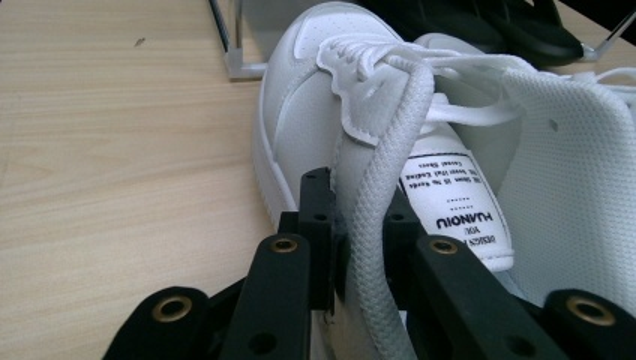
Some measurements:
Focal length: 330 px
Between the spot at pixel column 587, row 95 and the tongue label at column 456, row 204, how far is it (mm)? It comes to 47 millimetres.
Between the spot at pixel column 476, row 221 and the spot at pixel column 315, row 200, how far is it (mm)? It comes to 58 millimetres.
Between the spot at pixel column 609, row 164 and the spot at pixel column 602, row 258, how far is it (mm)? It comes to 26 millimetres.
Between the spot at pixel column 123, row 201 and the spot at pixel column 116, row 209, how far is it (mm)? It comes to 6 millimetres.
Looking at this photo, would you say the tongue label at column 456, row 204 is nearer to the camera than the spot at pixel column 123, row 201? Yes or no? yes
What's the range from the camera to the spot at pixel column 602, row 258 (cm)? Approximately 9 centimetres.
